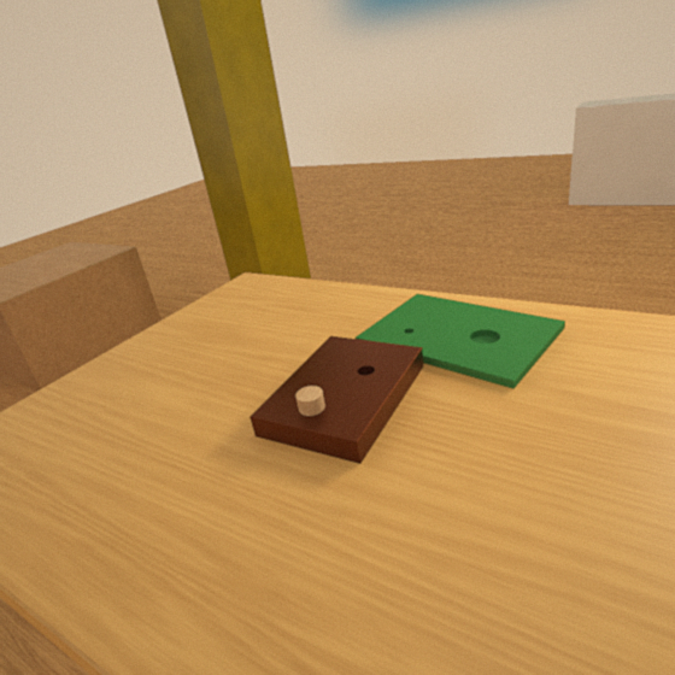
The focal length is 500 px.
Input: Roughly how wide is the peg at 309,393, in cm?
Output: 2.3
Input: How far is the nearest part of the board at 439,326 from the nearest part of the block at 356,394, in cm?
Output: 0.5
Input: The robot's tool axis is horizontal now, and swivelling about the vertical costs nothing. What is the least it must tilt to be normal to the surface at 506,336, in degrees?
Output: 89
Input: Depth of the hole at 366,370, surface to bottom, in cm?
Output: 0.6
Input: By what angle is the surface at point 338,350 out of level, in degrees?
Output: 0
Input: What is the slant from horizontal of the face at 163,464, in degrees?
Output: 0
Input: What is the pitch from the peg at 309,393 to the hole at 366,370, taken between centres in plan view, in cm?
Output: 7.0
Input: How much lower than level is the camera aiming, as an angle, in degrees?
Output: 28
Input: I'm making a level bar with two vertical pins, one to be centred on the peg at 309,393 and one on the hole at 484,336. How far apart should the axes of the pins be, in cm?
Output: 20.8
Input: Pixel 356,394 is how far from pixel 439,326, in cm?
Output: 16.6
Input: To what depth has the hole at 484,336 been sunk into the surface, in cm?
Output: 0.8
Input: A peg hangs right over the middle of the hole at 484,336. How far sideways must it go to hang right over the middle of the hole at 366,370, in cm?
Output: 14.1
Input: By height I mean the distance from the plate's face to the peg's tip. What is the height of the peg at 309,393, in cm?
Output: 1.5
